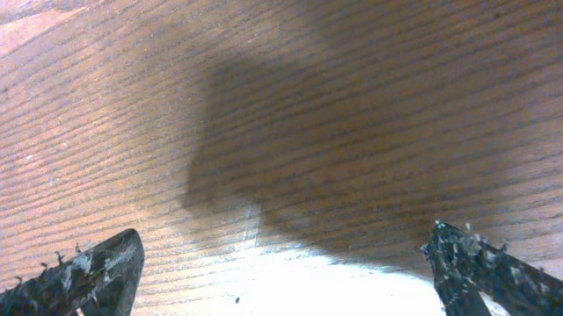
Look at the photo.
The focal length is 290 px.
Prompt: Which is farther from the spot the photo was taken from, the spot at pixel x=219, y=219 or the spot at pixel x=478, y=103?
Response: The spot at pixel x=219, y=219 is further.

Prompt: Which is farther from the spot the photo was taken from, the spot at pixel x=454, y=80 or the spot at pixel x=195, y=243?
Response: The spot at pixel x=195, y=243 is further.

Prompt: Which is farther from the spot the photo was taken from, the spot at pixel x=539, y=282 or the spot at pixel x=394, y=199?
Response: The spot at pixel x=394, y=199 is further.

Prompt: Report the depth value at the spot at pixel x=386, y=71. Answer in cm.
Response: It's roughly 9.9cm from the lens.

Prompt: I'd like to know the distance between the spot at pixel x=195, y=243 and the spot at pixel x=219, y=219. Answer in cm.
Response: Estimated: 1.6cm.

Prompt: How distant is the spot at pixel x=454, y=80 from the spot at pixel x=539, y=282 in cm?
Response: Looks like 6.2cm.

Prompt: How much is the distance from the spot at pixel x=386, y=71 to the spot at pixel x=394, y=199 in cm?
Response: Somewhere around 4.5cm.

